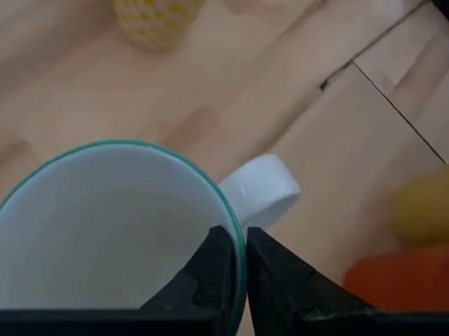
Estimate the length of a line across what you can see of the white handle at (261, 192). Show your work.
Physical size ≈ 2.4 cm
Edges: (243, 166), (279, 218)
Size in pixels = √((279 − 243)² + (218 − 166)²) = 63 px
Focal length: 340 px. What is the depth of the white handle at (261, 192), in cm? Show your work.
Distance from the camera = focal length × physical size / size in pixels = 340 × 2.4 / 63 = 13.0 cm
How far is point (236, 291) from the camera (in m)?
0.093
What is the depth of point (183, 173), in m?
0.110
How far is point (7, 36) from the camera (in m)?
0.281
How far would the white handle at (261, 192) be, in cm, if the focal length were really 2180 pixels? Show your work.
Distance from the camera = focal length × physical size / size in pixels = 2180 × 2.4 / 63 = 83.0 cm
